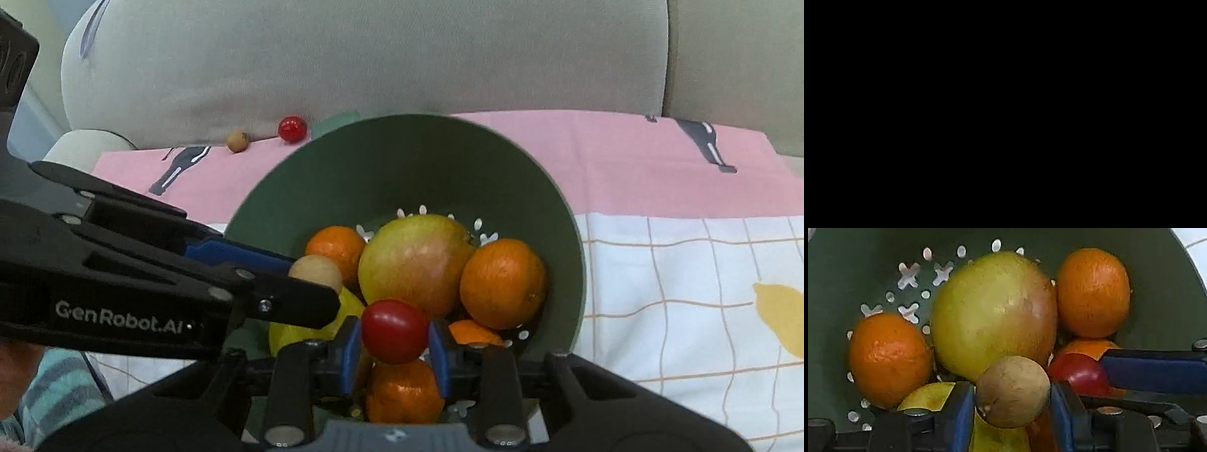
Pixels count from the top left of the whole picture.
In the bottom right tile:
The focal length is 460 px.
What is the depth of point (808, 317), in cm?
16.5
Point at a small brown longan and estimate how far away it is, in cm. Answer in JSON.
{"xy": [1013, 393], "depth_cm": 13.7}
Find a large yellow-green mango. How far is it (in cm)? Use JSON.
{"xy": [993, 321], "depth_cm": 20.0}
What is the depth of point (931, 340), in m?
0.21
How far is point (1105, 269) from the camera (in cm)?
22.4
